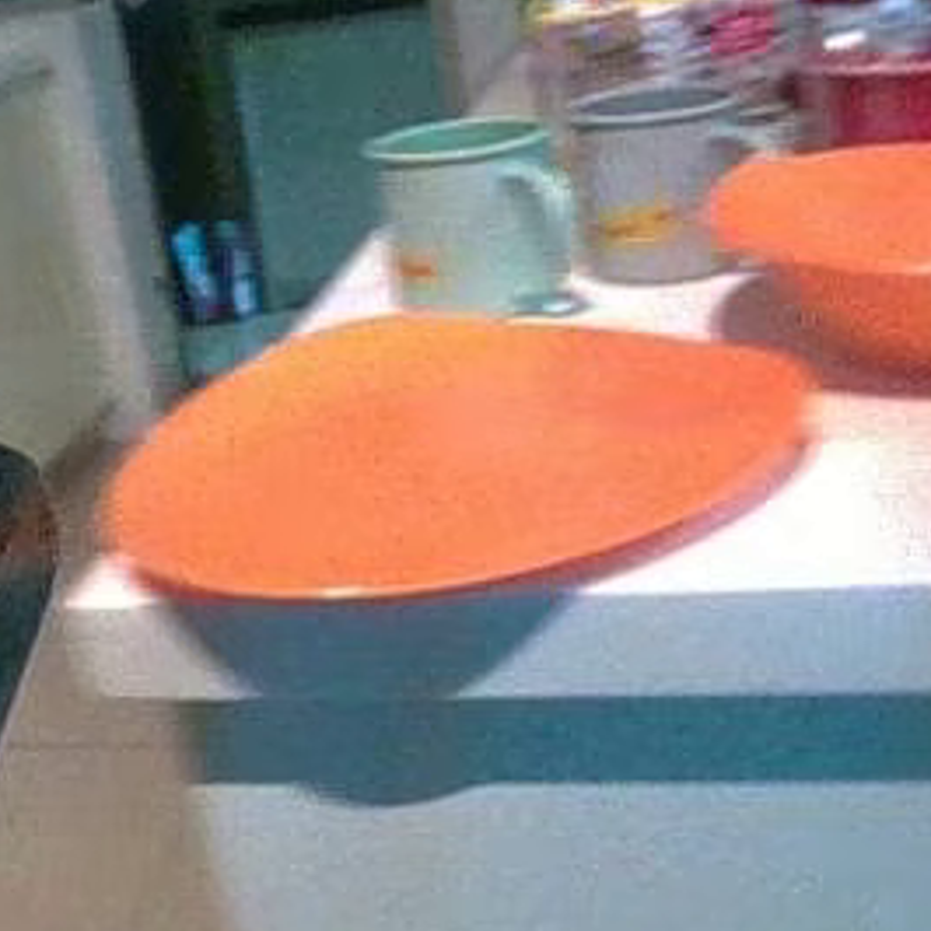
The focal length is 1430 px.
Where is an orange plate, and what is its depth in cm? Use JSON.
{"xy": [446, 453], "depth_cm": 47.1}
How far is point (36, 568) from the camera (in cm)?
10.0
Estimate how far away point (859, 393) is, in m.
0.494
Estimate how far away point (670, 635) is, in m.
0.385
